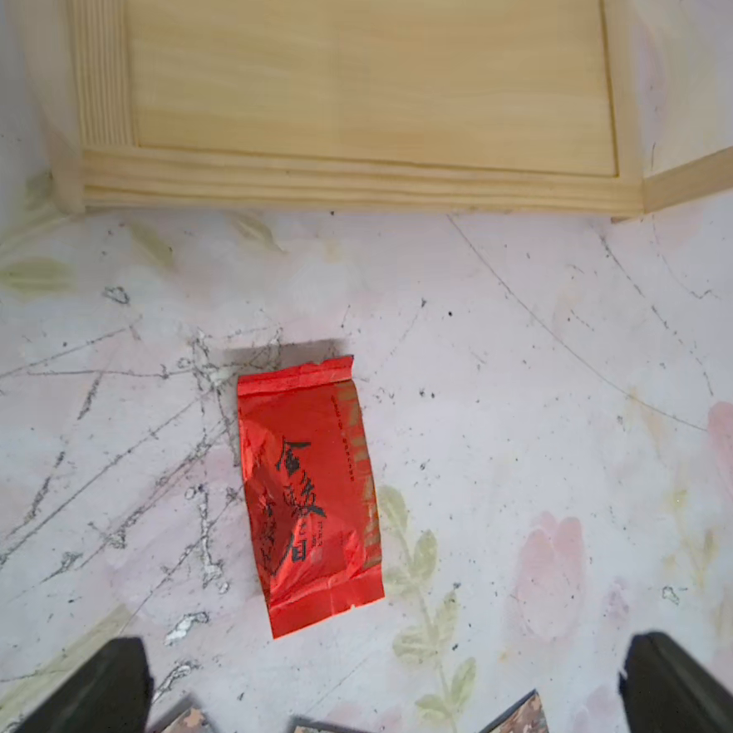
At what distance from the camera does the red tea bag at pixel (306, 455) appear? 234 mm
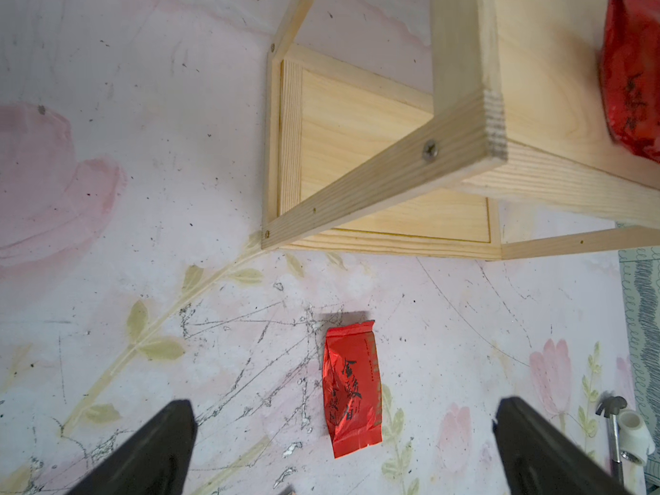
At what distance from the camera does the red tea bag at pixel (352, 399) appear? 280 mm
